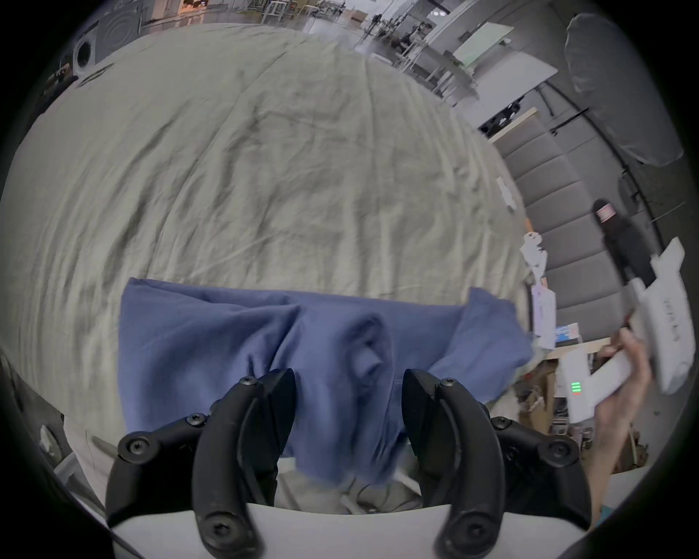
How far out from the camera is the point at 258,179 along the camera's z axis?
167 mm

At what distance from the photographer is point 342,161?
222 mm

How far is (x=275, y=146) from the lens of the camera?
184mm

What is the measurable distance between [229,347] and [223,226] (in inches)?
3.80

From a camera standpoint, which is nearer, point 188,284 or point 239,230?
point 188,284

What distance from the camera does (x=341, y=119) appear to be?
0.25 meters

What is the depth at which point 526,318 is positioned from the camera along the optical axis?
0.41 metres

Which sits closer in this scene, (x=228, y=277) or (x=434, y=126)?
(x=228, y=277)

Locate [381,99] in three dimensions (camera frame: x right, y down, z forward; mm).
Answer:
(70, -396, 337)

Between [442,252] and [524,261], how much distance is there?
468 millimetres

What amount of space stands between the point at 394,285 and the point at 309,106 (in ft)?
0.91

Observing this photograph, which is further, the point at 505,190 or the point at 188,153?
the point at 505,190

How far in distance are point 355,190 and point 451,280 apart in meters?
0.17

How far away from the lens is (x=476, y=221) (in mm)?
358

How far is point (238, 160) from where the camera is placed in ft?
0.53

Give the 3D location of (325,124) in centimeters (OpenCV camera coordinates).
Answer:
(-3.3, -21.1, 22.8)

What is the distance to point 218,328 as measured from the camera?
104mm

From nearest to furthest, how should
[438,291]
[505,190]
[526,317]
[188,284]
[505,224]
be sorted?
[188,284] < [438,291] < [526,317] < [505,224] < [505,190]

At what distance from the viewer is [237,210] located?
15.3cm

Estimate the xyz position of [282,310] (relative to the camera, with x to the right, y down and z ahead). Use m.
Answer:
(-0.042, 0.019, 0.124)

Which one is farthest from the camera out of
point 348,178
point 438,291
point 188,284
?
point 438,291

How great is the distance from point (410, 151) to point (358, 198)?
186 mm

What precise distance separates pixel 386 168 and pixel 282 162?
14.4cm
